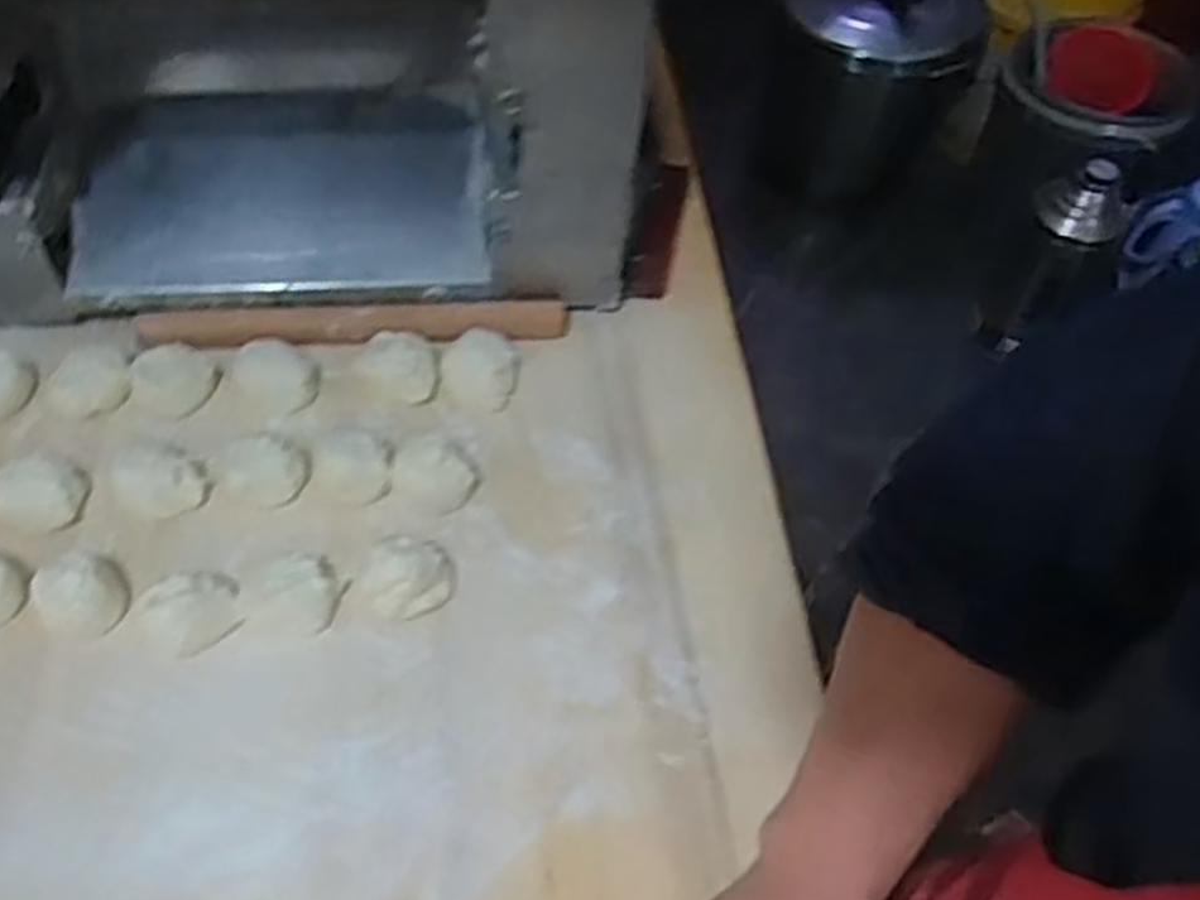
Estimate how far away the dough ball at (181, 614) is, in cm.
58.5
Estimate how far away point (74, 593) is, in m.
0.575
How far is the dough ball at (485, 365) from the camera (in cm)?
70.4
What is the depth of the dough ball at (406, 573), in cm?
60.7
